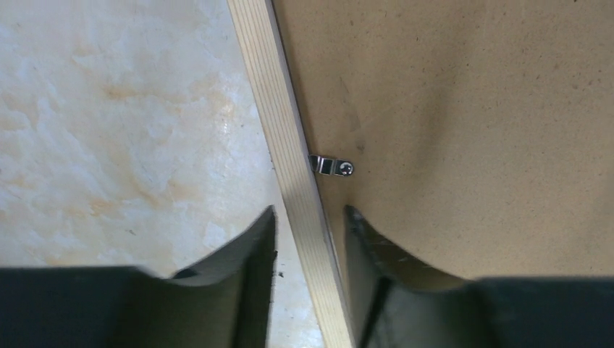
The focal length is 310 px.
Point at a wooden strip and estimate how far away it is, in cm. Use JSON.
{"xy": [252, 14], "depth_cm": 13.6}
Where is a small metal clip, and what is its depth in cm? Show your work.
Position in the image: (325, 166)
Edges: (310, 162), (353, 170)
Apparent size = √((353 − 310)² + (170 − 162)²) = 44 px
Physical size ≈ 2.1 cm
Distance from the camera = focal length × physical size / apparent size = 310 × 2.1 / 44 = 14.8 cm
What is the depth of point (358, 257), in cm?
10.2
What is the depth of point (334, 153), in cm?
15.3
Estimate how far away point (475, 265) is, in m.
0.158
